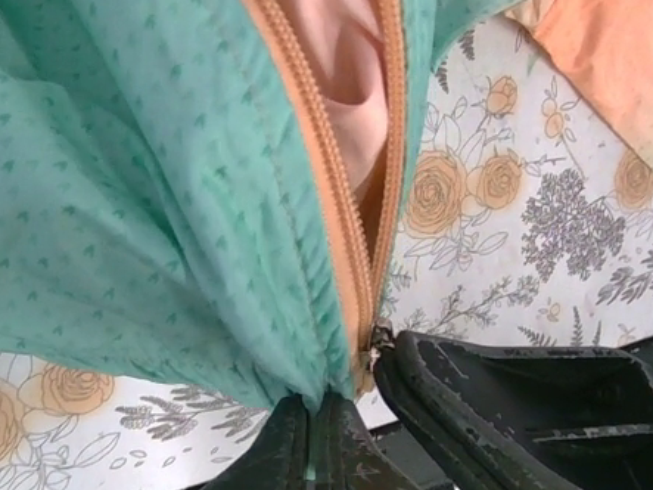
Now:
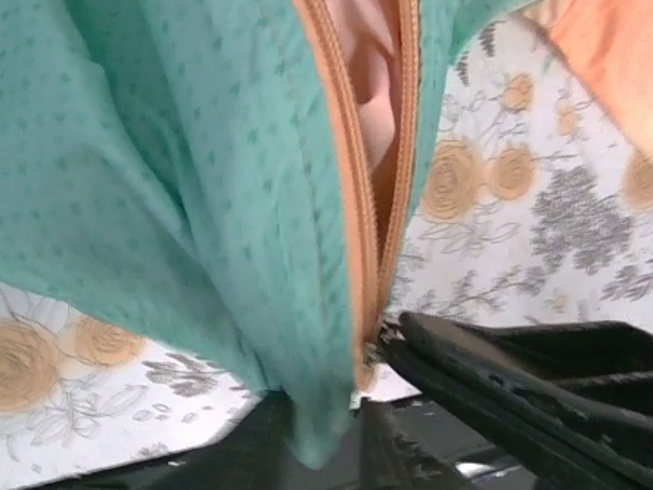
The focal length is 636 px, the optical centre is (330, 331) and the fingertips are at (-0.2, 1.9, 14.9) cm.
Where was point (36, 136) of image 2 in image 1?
out of view
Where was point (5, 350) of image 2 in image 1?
out of view
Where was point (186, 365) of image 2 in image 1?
[163, 407]
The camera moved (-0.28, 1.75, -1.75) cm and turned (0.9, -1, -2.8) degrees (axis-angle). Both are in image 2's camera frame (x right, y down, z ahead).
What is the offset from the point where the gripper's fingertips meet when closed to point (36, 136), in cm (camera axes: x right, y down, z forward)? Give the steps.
In image 1: out of view, so can't triangulate
Depth ~ 15.8 cm
Right of the camera = (x - centre x) * depth / focal length = (36 - 330) * 15.8 / 636 = -7.3 cm
Down from the camera = (y - centre y) * depth / focal length = (136 - 331) * 15.8 / 636 = -4.8 cm
From the fingertips = (right, down, depth) - fingertips = (-7.3, -4.8, 15.8) - (-0.2, 1.9, 14.9) = (-7.1, -6.7, 0.9) cm
If I closed now, would that point be between the fingertips? no
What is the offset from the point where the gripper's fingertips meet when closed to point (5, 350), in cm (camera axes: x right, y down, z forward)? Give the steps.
In image 1: out of view, so can't triangulate
Depth ~ 24.3 cm
Right of the camera = (x - centre x) * depth / focal length = (5 - 330) * 24.3 / 636 = -12.4 cm
Down from the camera = (y - centre y) * depth / focal length = (350 - 331) * 24.3 / 636 = 0.7 cm
From the fingertips = (right, down, depth) - fingertips = (-12.4, 0.7, 24.3) - (-0.2, 1.9, 14.9) = (-12.2, -1.2, 9.4) cm
If I closed now, would that point be between the fingertips? no
